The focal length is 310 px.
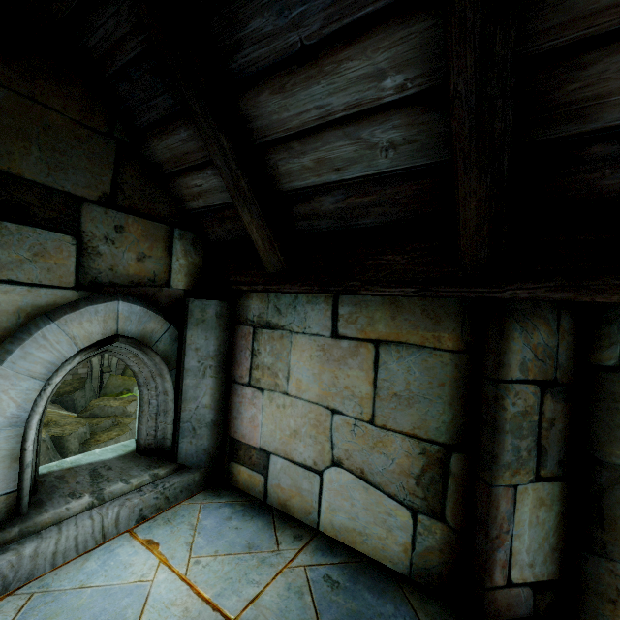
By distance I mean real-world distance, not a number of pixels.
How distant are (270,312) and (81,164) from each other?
143cm

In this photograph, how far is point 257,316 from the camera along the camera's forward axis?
2.30m

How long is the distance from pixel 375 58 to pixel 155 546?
2.58m

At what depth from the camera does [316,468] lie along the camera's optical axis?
77.4 inches

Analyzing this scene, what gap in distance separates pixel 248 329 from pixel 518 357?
1.69m

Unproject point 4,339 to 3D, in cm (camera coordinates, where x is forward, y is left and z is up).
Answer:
(158, 156, -15)

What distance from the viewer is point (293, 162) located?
5.41 feet

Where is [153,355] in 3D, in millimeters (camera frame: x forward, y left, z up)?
(2164, 1092, -314)

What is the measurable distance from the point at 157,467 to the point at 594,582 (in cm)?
251

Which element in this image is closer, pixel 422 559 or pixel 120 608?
pixel 120 608

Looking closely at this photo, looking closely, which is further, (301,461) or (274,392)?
(274,392)

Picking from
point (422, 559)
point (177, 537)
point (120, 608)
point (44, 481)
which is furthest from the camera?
point (44, 481)

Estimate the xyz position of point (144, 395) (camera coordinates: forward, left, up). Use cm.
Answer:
(233, 124, -64)

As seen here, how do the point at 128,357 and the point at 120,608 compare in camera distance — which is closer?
the point at 120,608

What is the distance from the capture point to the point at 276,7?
120cm

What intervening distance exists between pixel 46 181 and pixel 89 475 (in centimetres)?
182

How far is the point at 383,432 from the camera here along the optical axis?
1.74 meters

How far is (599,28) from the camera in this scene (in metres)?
0.91

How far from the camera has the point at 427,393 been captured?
5.30 feet

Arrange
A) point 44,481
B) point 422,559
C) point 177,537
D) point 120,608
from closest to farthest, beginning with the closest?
point 120,608 → point 422,559 → point 177,537 → point 44,481

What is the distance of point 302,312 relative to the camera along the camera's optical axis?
6.80 feet

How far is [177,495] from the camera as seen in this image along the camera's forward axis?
2.10 meters

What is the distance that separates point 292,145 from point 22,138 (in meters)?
1.39
